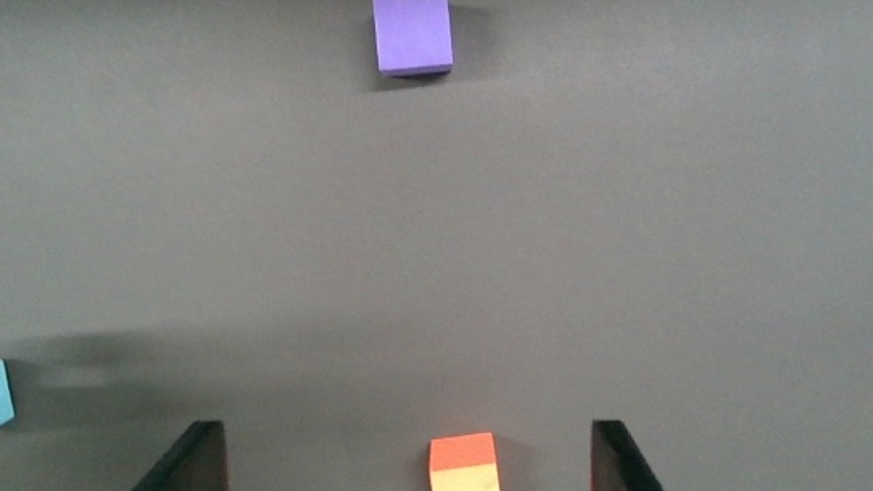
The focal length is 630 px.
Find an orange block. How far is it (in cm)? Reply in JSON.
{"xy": [466, 483], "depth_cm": 56.1}
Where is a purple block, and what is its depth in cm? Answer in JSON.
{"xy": [413, 31], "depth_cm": 51.4}
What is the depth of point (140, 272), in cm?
59.9
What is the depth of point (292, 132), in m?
0.578
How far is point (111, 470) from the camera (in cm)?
62.8
